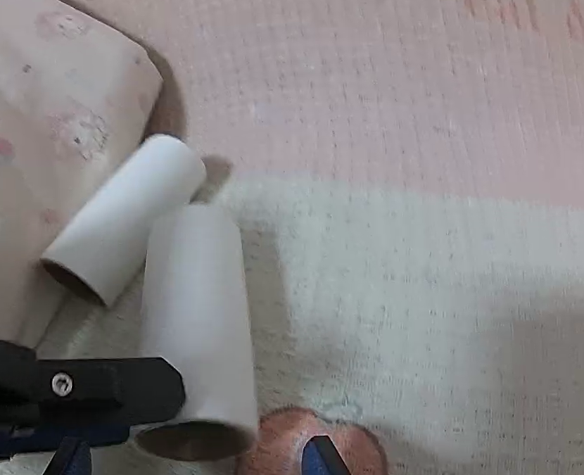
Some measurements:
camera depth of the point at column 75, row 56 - 24 centimetres
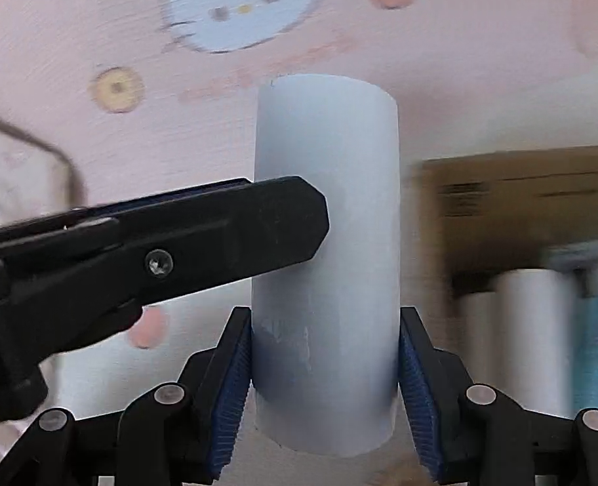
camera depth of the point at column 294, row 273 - 11 centimetres
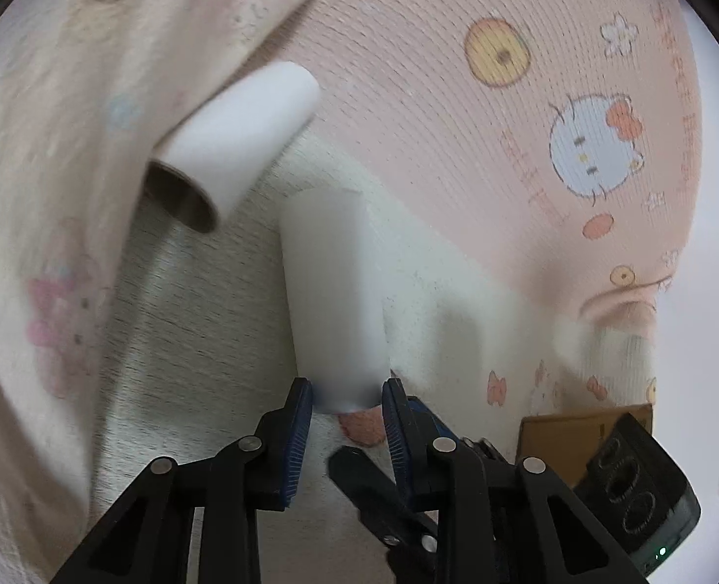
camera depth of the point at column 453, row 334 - 26 centimetres
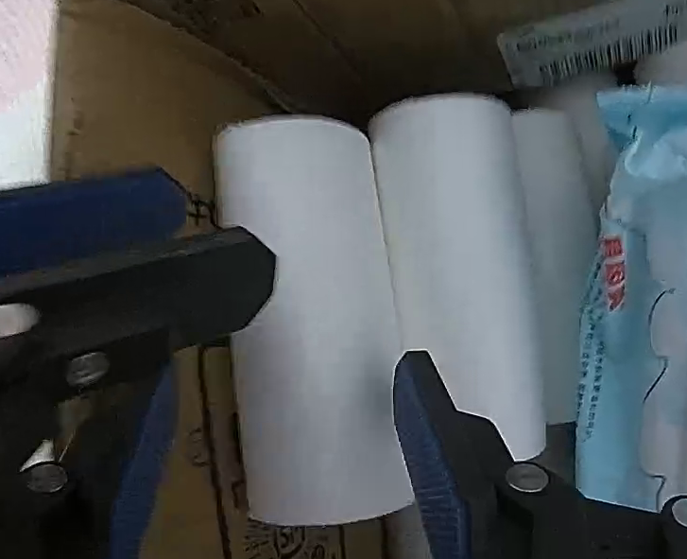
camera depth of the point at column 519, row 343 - 16 centimetres
